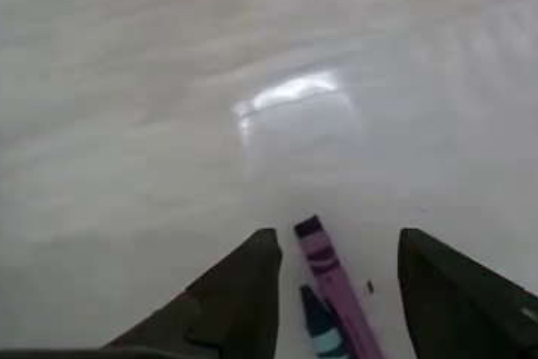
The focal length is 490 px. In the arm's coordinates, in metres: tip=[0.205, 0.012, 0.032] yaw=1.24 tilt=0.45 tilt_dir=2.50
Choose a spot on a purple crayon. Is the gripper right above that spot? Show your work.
Purple crayon: pixel (328, 269)
Spot straight below the gripper: (318, 246)
Gap right in the picture ≈ 0.002 m
Gap up in the picture ≈ -0.007 m
Picture right, in the arm's axes = (cos(yaw), sin(yaw)) = (cos(1.24), sin(1.24)) = (0.325, 0.946)
Picture up, in the arm's axes = (-sin(yaw), cos(yaw)) = (-0.946, 0.325)
Move = gap right × picture right + gap up × picture up = 0.002 × (0.325, 0.946) + (-0.007) × (-0.946, 0.325) = (0.007, 0.000) m
New position = tip + move = (0.205, 0.012) + (0.007, 0.000) = (0.212, 0.012) m
Distance to move = √(0.007² + 0.000²) = 0.007 m
Lined up (within 0.02 m)? 0.007 < 0.02, so yes
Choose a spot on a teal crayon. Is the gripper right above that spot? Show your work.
Teal crayon: pixel (335, 358)
Spot straight below the gripper: (318, 246)
Gap right in the picture ≈ 0.004 m
Gap up in the picture ≈ -0.029 m
Picture right, in the arm's axes = (cos(yaw), sin(yaw)) = (cos(1.24), sin(1.24)) = (0.325, 0.946)
Picture up, in the arm's axes = (-sin(yaw), cos(yaw)) = (-0.946, 0.325)
Move = gap right × picture right + gap up × picture up = 0.004 × (0.325, 0.946) + (-0.029) × (-0.946, 0.325) = (0.029, -0.006) m
New position = tip + move = (0.205, 0.012) + (0.029, -0.006) = (0.234, 0.006) m
Distance to move = √(0.029² + (-0.006)²) = 0.030 m
Lined up (within 0.02 m)? 0.030 ≥ 0.02, so no
